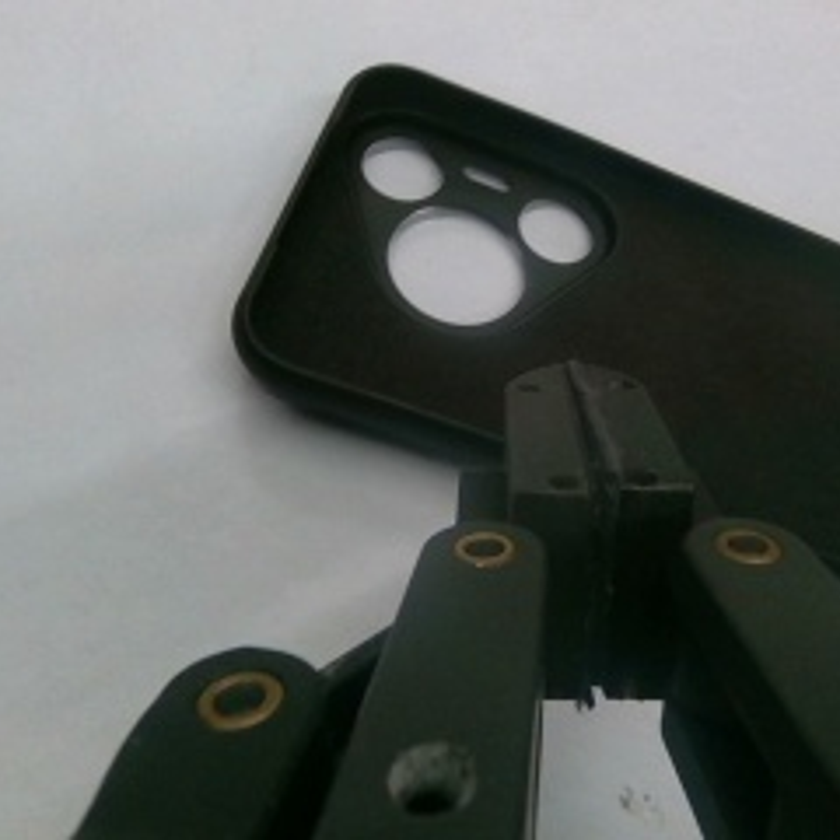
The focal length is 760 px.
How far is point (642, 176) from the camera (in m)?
0.174
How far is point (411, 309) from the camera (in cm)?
15.1
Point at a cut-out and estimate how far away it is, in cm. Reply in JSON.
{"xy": [449, 257], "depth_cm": 16.0}
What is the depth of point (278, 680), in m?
0.061
